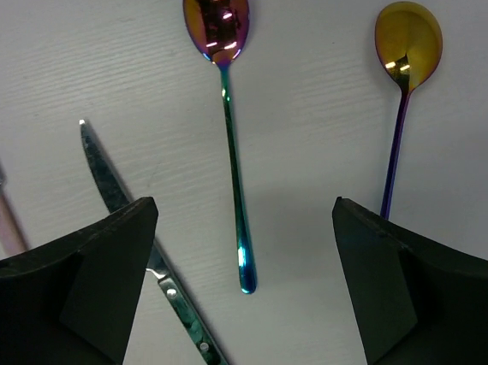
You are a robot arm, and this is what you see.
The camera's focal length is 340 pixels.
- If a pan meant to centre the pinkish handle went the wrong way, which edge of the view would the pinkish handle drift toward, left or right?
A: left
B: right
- A
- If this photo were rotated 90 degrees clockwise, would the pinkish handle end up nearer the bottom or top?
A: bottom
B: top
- B
